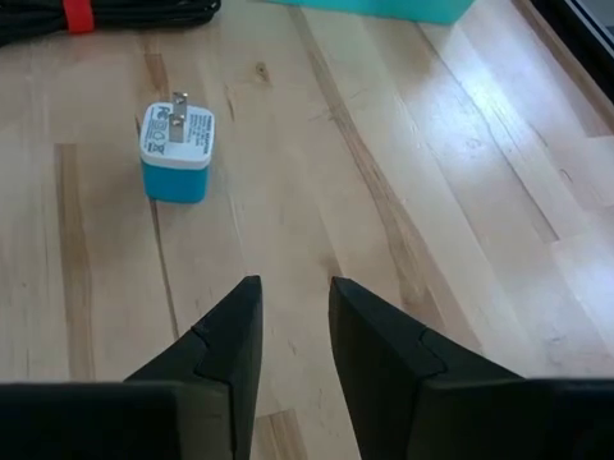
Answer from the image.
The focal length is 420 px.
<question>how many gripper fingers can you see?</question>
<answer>two fingers</answer>
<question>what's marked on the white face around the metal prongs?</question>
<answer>there's small dark printed text and symbols on it.</answer>
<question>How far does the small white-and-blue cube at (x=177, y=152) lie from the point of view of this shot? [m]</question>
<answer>0.180</answer>
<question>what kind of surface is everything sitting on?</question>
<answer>it's a light wooden surface made of joined planks or strips.</answer>
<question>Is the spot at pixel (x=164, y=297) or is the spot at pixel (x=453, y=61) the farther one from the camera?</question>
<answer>spot at pixel (x=453, y=61)</answer>
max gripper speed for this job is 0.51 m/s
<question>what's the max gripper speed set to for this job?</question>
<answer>the max gripper speed is set to 0.51 m/s.</answer>
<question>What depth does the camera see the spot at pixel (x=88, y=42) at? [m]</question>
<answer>0.245</answer>
